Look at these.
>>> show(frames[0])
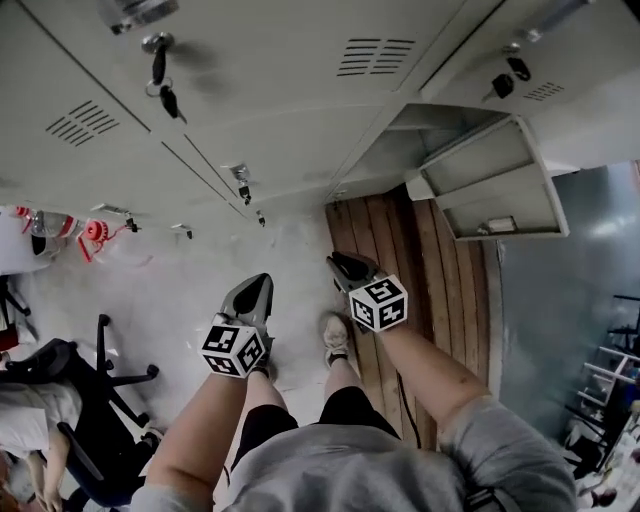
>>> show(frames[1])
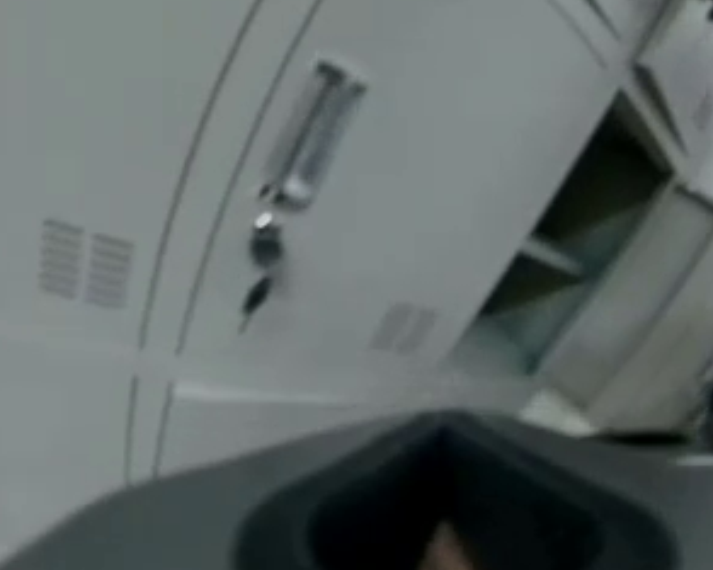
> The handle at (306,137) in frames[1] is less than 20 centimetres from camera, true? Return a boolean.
false
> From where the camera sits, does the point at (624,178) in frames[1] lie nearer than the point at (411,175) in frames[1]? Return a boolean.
false
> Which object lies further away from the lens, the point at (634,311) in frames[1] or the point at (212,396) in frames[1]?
the point at (634,311) in frames[1]
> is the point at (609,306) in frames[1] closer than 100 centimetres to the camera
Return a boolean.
true
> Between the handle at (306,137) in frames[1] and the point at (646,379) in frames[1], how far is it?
59 centimetres
